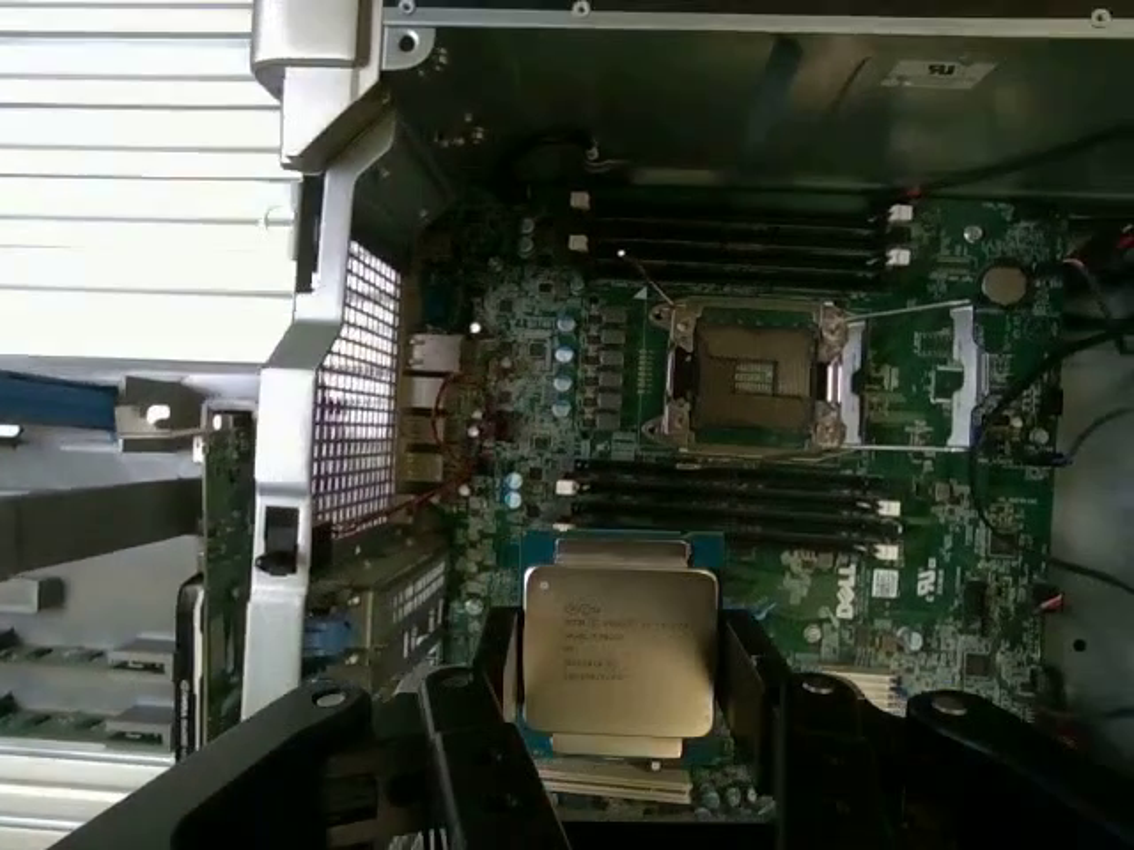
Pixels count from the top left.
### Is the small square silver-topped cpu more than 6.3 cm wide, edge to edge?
no

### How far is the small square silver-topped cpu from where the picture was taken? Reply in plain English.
Maybe 13.6 cm.

